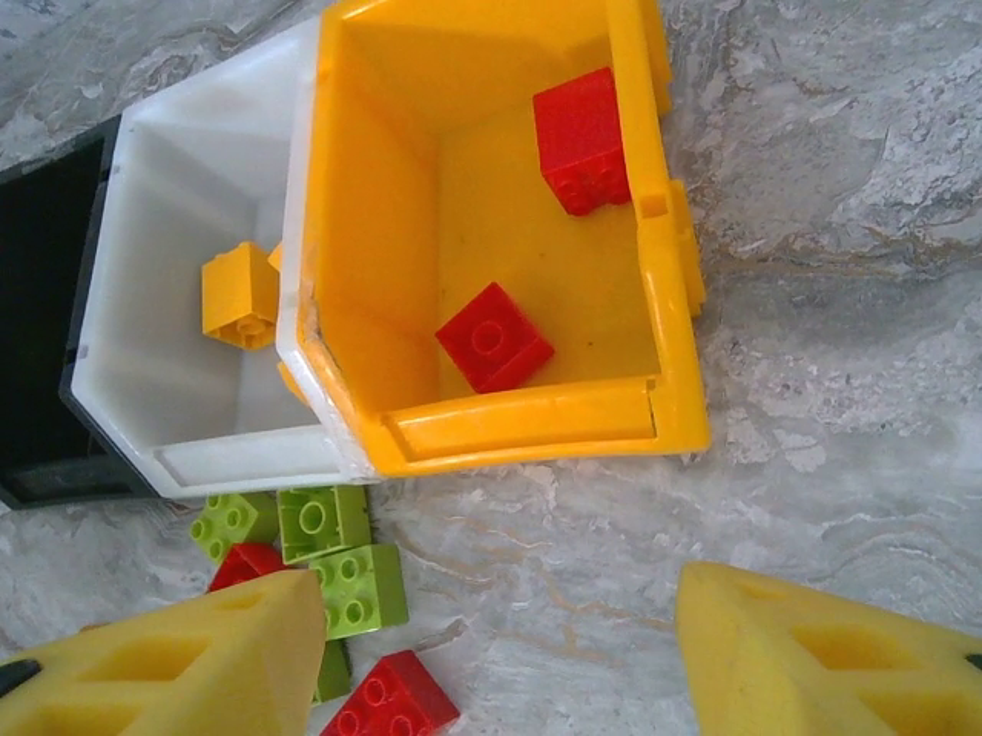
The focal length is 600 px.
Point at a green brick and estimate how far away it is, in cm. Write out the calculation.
Position in the image: (322, 520)
Endpoints: (281, 527), (366, 518)
Size in the image = sqrt((366 - 281)^2 + (527 - 518)^2) = 85 px
Physical size ≈ 3.7 cm
Depth = focal length * physical size / size in the image = 600 * 3.7 / 85 = 26.1 cm
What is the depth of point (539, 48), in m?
0.243
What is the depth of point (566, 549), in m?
0.221
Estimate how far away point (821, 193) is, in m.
0.213
